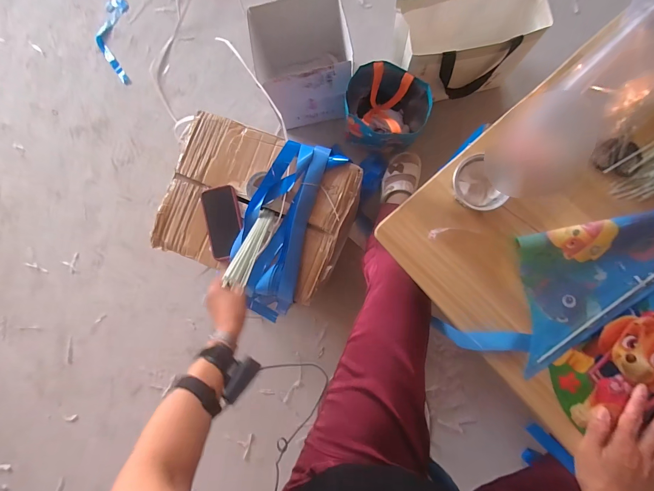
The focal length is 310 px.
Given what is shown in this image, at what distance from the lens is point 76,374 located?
1.119m

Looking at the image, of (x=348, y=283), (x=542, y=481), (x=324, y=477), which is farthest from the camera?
(x=348, y=283)

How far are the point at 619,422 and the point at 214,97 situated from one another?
1.351 metres

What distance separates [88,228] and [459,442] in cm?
148.0

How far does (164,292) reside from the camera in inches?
42.38

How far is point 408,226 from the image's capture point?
50.0 centimetres

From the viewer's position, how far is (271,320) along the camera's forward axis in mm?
1057

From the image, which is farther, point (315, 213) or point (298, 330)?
point (298, 330)

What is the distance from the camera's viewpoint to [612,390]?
458mm

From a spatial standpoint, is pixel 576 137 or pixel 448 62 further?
pixel 448 62

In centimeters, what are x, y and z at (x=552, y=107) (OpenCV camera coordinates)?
(34.6, -21.1, 47.7)

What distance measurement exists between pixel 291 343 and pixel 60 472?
92.7 centimetres

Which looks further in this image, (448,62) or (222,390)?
(448,62)

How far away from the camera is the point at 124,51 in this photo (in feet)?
3.836

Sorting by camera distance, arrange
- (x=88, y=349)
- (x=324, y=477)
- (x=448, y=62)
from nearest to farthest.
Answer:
(x=324, y=477)
(x=448, y=62)
(x=88, y=349)

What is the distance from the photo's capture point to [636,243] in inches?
18.34

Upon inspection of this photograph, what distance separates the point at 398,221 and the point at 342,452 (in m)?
0.357

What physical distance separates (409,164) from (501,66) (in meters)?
0.376

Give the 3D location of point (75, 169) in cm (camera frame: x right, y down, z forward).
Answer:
(-94.2, -28.5, 116.8)

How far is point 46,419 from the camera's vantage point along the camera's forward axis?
3.653ft

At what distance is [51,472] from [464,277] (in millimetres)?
1521

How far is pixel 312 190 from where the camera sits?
71.9cm

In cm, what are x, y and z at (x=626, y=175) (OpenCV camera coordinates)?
(46.2, -10.7, 48.0)
